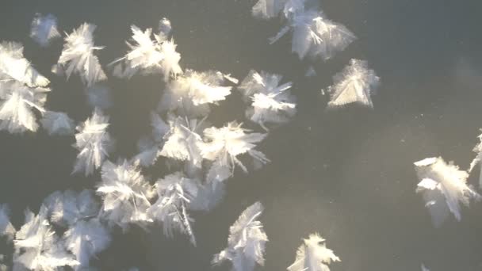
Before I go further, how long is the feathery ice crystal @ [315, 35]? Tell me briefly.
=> Roughly 3.6 centimeters at its longest.
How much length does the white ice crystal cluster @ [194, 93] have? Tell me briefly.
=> 3.7 centimeters.
